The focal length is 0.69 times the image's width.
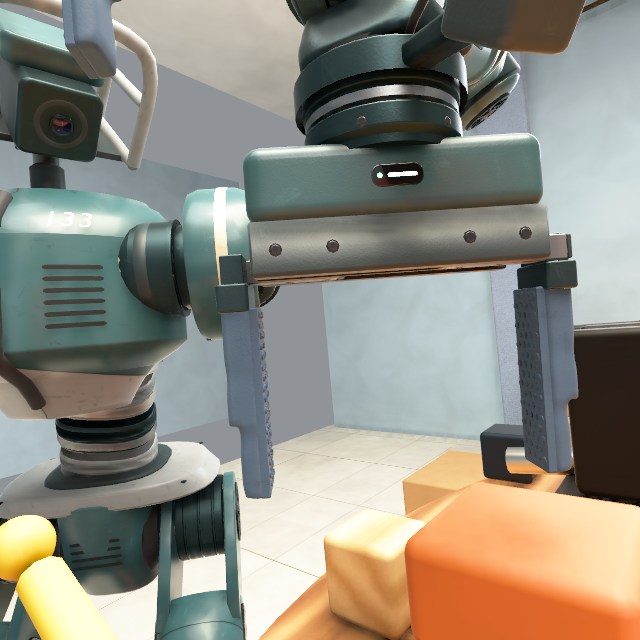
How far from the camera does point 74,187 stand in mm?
4308

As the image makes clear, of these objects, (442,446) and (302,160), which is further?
(442,446)

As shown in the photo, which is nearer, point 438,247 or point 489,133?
point 438,247

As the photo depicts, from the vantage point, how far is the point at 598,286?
9.715 feet

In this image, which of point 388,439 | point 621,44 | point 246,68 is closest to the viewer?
point 621,44

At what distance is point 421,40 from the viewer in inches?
5.46

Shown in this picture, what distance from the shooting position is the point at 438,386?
371.8cm

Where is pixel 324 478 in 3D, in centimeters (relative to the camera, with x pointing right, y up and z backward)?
(3.0, -104.7, -296.2)

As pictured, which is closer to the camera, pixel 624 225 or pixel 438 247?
pixel 438 247

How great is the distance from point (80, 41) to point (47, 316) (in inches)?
14.06

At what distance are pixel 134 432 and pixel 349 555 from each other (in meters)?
0.40

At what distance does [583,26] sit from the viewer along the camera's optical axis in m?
2.95

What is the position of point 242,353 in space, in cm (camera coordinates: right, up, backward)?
(-3.0, -1.3, -17.3)

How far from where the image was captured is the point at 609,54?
9.402 ft

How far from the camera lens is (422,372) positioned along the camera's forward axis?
3.81 m

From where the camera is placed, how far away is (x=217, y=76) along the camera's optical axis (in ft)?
11.38

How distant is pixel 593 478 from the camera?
1.303 feet

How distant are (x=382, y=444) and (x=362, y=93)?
3.70 m

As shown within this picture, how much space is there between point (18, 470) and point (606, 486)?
452.4 cm

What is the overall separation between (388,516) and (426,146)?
29.0 cm

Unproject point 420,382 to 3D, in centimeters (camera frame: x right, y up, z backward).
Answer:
(85.6, -53.3, -382.2)

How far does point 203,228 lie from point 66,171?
15.188 feet

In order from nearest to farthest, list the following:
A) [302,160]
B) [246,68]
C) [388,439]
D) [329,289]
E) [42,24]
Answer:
[302,160]
[42,24]
[246,68]
[388,439]
[329,289]
